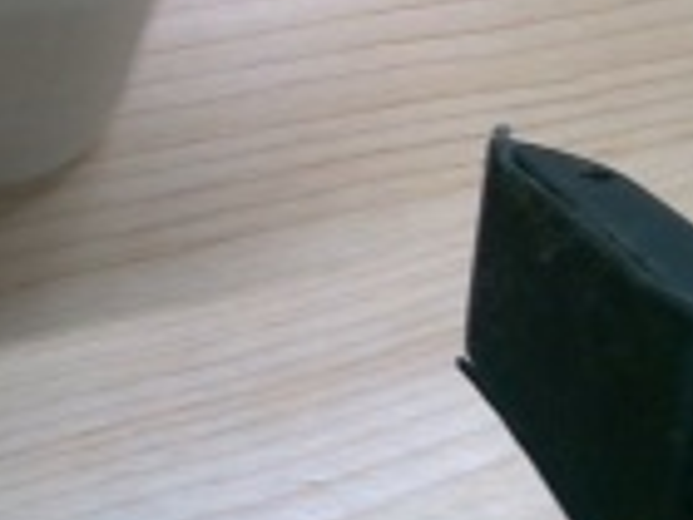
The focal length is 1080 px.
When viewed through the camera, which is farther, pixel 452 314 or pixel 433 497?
pixel 452 314

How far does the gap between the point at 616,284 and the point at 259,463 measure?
8.7 centimetres

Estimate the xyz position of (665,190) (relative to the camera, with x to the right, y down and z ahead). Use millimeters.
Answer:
(58, -14, 224)

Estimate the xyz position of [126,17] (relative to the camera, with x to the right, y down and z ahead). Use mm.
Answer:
(-31, -35, 150)

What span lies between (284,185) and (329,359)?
34 millimetres

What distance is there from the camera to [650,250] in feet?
0.282

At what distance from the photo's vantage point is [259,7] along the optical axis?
0.711 feet

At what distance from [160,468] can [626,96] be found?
0.430 feet

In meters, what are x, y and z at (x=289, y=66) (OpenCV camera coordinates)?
(-0.011, -0.037, 0.210)

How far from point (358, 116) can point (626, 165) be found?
5.3cm

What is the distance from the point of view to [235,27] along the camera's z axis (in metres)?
0.211

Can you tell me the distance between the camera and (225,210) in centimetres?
18.5

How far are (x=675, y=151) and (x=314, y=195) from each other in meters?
0.079

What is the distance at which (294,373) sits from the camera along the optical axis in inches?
6.77

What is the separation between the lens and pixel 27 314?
0.528ft

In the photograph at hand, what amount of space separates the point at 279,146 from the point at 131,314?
0.154 ft

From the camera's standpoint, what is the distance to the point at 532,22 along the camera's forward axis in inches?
9.48

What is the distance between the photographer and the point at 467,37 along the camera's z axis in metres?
0.231

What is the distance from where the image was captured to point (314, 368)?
0.174 m
